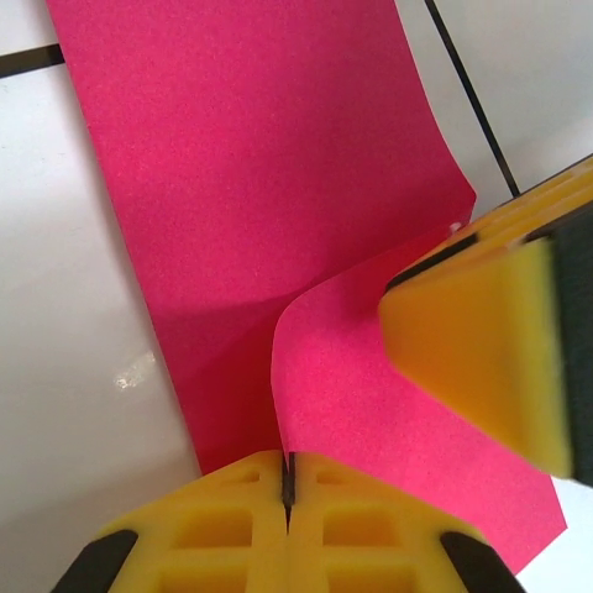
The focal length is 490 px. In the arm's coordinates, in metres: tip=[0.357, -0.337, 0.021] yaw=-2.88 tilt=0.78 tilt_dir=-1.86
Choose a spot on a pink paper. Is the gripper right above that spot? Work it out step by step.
Pink paper: pixel (272, 148)
Where the gripper would land: (266, 469)
Gap right in the picture ≈ -0.001 m
Gap up in the picture ≈ 0.072 m
Picture right, in the arm's axes = (cos(yaw), sin(yaw)) = (cos(-2.88), sin(-2.88)) = (-0.966, -0.259)
Picture up, in the arm's axes = (-sin(yaw), cos(yaw)) = (0.259, -0.966)
Move = gap right · picture right + gap up · picture up = -0.001 · (-0.966, -0.259) + 0.072 · (0.259, -0.966) = (0.020, -0.069) m
Goal = tip + move = (0.357, -0.337) + (0.020, -0.069) = (0.377, -0.406) m
Length of the move = √(0.020² + (-0.069)²) = 0.072 m
Lined up (within 0.02 m)? 0.072 ≥ 0.02, so no
